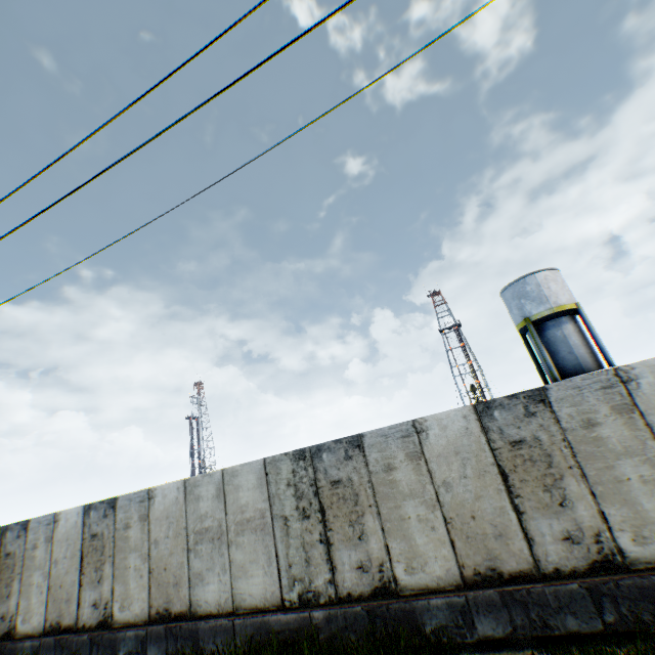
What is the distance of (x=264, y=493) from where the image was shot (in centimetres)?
761

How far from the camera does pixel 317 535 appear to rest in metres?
6.91

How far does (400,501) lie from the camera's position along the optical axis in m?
6.52

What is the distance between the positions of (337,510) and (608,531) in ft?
15.3

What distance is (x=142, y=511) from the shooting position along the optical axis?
8.71 meters

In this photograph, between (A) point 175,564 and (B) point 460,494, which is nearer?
(B) point 460,494

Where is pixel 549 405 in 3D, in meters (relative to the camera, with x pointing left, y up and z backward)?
(-4.11, -1.45, -6.07)

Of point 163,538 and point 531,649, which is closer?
point 531,649

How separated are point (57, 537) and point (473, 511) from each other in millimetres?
11433

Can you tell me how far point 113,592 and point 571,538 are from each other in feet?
34.3

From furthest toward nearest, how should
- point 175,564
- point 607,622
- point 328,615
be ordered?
point 175,564, point 328,615, point 607,622

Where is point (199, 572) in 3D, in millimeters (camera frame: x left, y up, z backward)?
(2995, -5716, -7637)

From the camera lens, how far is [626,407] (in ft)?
18.5

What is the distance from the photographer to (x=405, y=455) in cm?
673

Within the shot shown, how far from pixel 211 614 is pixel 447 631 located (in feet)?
16.5

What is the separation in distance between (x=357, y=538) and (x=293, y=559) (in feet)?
5.01

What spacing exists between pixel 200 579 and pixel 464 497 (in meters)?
6.28

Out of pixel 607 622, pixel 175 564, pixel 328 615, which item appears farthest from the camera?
pixel 175 564

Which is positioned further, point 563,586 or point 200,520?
point 200,520

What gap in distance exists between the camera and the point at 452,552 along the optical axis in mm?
5965

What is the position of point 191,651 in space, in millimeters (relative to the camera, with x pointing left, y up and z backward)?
(2664, -6363, -6434)

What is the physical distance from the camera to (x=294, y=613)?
660 cm

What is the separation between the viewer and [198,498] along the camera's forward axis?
8211mm
